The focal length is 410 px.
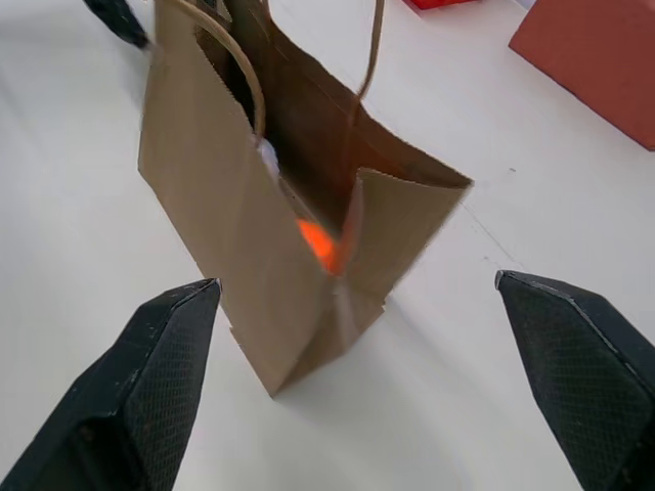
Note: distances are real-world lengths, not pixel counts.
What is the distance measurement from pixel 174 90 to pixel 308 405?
20.4 cm

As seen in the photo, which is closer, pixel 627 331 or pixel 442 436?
pixel 627 331

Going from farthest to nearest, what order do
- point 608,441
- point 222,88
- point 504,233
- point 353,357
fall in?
point 504,233, point 353,357, point 222,88, point 608,441

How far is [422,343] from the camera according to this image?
288 millimetres

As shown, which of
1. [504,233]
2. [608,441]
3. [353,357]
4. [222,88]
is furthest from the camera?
[504,233]

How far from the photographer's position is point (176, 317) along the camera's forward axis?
2.93 inches

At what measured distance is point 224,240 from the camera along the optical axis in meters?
0.23

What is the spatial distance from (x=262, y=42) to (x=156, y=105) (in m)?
0.08

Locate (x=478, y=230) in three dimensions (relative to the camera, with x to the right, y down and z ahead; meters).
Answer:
(0.145, -0.012, 0.373)

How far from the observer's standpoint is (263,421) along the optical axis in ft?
0.78

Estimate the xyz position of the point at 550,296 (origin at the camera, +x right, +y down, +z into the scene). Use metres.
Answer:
(0.046, 0.010, 0.080)

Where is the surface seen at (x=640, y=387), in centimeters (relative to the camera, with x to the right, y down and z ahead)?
(4.6, 2.1, 5.8)

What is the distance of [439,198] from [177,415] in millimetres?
132

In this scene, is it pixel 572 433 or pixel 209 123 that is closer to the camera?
pixel 572 433

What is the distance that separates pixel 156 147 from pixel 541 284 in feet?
0.85

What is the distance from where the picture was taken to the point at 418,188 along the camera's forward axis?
15.9 cm

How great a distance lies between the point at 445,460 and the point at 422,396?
4.0cm

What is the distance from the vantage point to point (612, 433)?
6.3 cm

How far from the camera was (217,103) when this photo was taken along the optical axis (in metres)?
0.20

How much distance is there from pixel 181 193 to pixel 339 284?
0.476 ft

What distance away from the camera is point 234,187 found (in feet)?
0.68

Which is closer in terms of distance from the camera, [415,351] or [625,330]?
[625,330]

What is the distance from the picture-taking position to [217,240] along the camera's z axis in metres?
0.24
